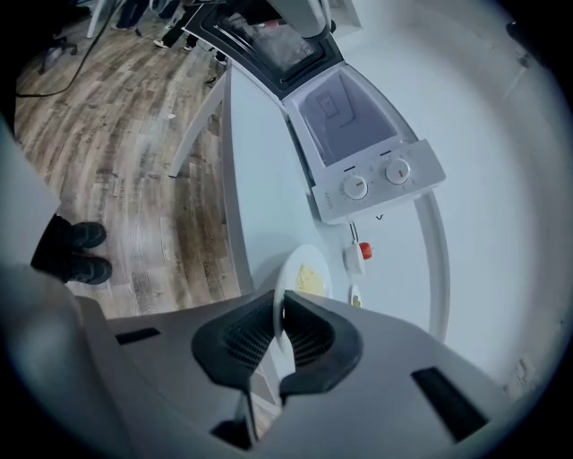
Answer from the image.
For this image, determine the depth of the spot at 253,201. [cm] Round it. 15 centimeters.
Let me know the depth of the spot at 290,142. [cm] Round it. 33 centimeters.
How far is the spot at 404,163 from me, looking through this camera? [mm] 164 millimeters.
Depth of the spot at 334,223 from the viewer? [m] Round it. 0.29 meters.
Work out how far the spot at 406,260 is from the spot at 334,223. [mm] 1105 millimeters.
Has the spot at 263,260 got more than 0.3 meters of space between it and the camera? No.
